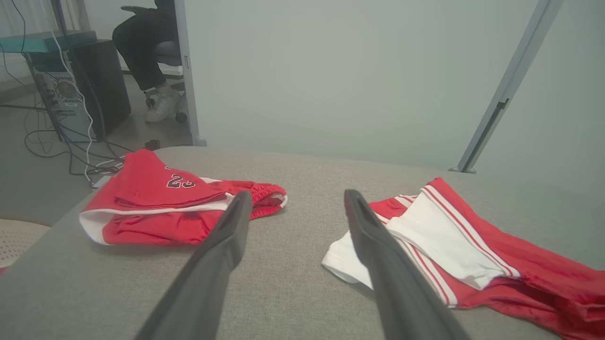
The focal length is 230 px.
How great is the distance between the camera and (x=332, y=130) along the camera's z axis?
81.7 cm

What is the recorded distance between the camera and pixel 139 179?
294 mm

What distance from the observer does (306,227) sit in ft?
1.080

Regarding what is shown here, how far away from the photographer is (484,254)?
0.290m

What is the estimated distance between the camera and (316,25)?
646 mm

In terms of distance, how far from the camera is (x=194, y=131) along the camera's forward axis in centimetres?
84.4

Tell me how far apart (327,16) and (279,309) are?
716 mm

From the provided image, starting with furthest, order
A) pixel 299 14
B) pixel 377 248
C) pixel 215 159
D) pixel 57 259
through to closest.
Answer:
pixel 299 14 > pixel 215 159 > pixel 57 259 > pixel 377 248

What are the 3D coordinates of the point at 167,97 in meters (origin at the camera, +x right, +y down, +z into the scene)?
(-0.978, -0.608, 1.647)

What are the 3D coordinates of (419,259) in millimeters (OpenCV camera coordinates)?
(142, 95, 283)

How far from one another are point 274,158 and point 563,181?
1.186 m

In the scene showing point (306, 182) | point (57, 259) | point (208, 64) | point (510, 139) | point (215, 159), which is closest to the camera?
point (57, 259)

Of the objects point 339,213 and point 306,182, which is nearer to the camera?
point 339,213

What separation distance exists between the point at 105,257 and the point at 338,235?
28.9 cm

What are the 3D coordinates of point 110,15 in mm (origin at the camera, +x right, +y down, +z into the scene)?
(-1709, -1482, 1940)

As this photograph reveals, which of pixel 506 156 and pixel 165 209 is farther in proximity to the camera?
pixel 506 156

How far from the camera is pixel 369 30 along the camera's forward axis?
65.0 cm

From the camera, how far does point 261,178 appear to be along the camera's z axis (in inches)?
16.63

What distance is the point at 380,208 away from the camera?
36.7 cm

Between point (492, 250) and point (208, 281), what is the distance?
0.366 meters

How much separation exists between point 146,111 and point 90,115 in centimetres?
63.1

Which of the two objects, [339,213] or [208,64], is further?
[208,64]

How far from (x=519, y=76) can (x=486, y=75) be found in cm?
11.0
